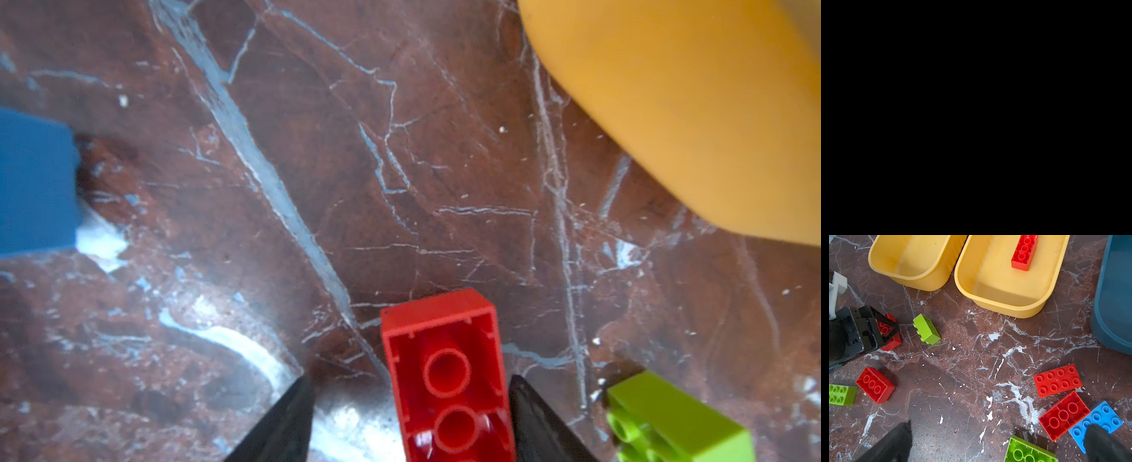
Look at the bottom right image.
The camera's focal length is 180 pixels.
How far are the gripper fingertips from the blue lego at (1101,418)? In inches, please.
8.2 in.
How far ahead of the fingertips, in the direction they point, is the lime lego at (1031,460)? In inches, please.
3.1 in.
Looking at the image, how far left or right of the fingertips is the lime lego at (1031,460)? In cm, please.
5.0 cm to the right.
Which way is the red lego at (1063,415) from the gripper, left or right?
Right.
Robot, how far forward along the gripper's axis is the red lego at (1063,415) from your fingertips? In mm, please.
108 mm.
